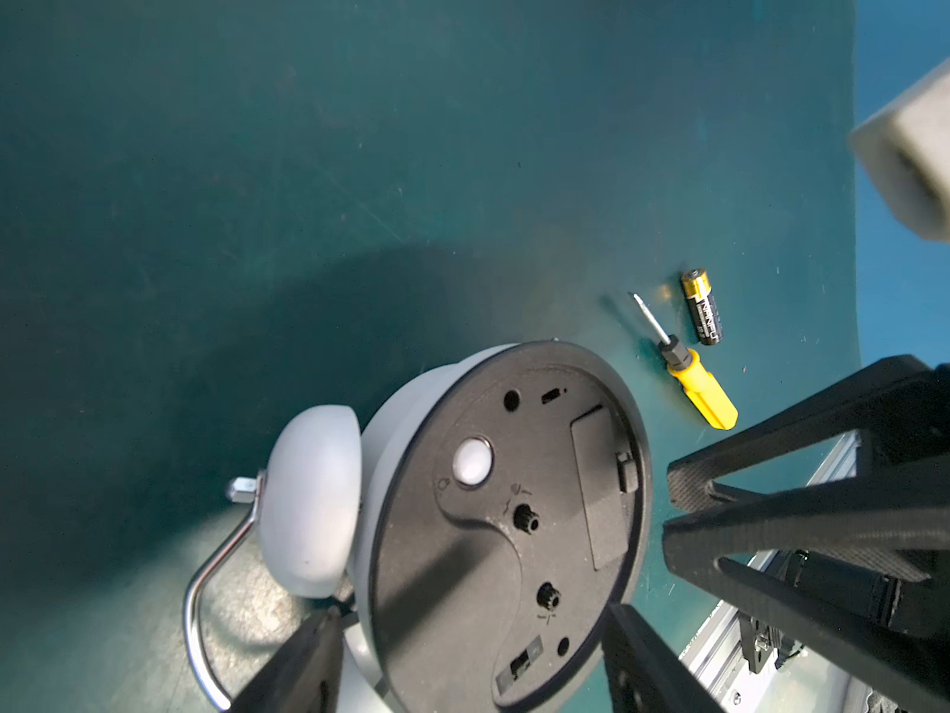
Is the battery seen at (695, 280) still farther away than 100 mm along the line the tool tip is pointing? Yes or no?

Yes

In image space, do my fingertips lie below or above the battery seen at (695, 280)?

In the picture, the fingertips are below the battery seen at (695, 280).

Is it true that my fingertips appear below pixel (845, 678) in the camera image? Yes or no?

No.

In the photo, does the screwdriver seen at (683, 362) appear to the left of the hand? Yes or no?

No

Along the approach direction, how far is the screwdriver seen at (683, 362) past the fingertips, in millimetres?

155 mm in the pointing direction.

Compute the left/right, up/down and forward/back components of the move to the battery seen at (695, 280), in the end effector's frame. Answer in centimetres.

Move the gripper 13.4 cm right, 3.0 cm up and 18.2 cm forward.

